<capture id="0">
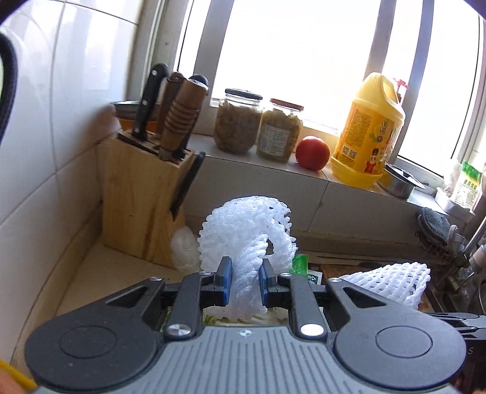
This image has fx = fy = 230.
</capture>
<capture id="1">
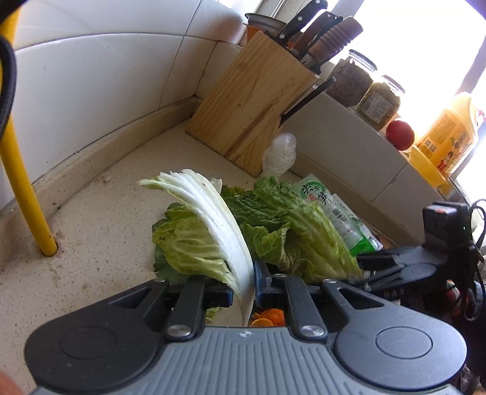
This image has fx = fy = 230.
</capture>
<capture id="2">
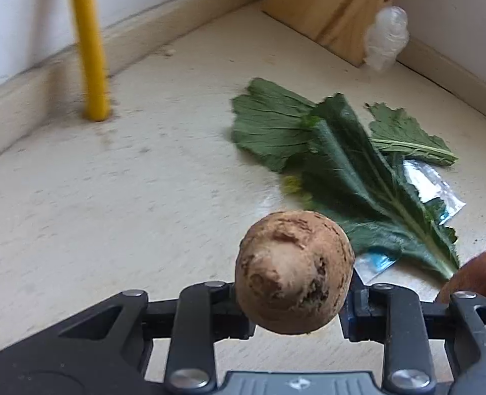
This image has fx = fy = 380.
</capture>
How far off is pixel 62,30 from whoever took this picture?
That's 234 mm.
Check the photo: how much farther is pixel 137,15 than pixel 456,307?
221 mm farther.
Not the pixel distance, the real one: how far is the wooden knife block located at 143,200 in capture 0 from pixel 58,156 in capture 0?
Best guess: 150 mm.
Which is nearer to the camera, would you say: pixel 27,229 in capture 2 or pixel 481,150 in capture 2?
Pixel 27,229 in capture 2 is closer.
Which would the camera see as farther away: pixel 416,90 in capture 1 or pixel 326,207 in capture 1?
Pixel 416,90 in capture 1 sits farther back.
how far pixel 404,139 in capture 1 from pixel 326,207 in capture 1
It's about 254 mm.
